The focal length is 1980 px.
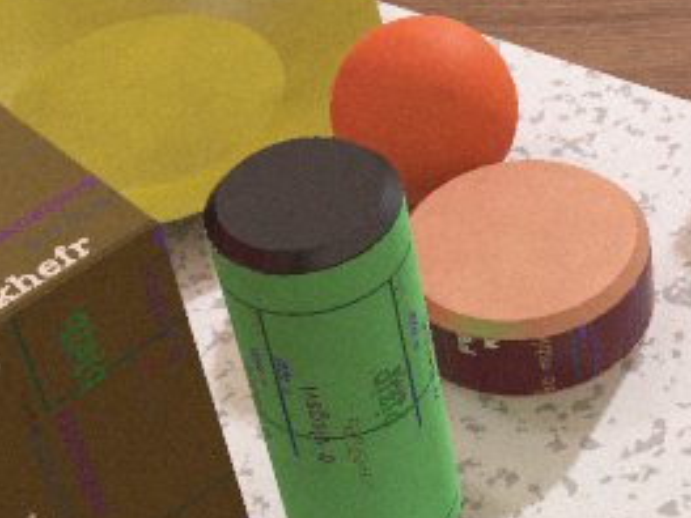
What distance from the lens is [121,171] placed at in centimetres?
75.1

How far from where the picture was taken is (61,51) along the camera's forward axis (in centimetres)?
81.4

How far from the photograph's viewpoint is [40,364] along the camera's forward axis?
0.317 meters

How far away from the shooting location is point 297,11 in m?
0.798

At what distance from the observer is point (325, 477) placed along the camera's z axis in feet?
1.840
